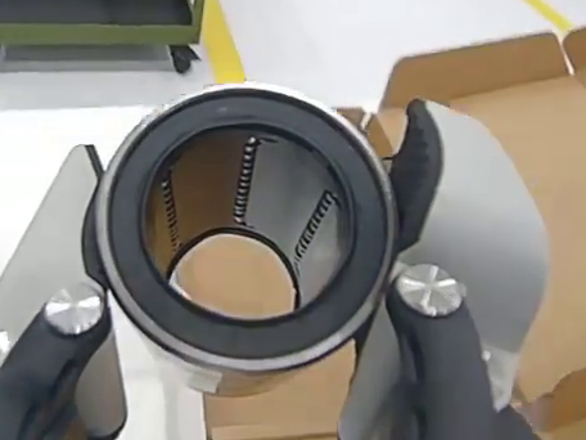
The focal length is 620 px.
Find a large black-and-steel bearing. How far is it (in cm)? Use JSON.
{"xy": [264, 164], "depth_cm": 11.6}
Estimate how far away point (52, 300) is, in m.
0.088
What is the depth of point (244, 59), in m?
1.933
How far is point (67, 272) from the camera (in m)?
0.096
